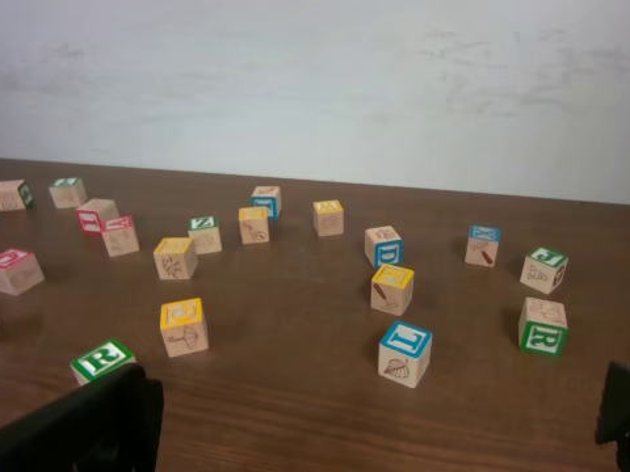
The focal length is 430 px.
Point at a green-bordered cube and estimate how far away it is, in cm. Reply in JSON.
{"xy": [544, 329], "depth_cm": 33.3}
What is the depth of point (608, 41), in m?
0.496
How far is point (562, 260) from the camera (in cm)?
40.9
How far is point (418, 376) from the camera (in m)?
0.307
